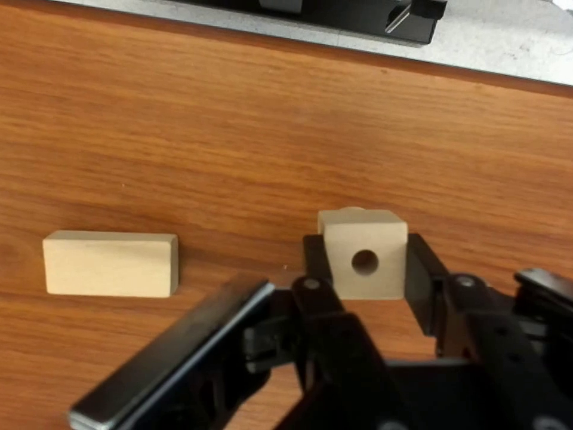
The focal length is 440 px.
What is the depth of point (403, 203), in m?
0.221
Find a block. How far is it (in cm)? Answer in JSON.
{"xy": [101, 263], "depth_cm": 20.9}
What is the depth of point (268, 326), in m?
0.117
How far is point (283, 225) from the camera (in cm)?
22.3
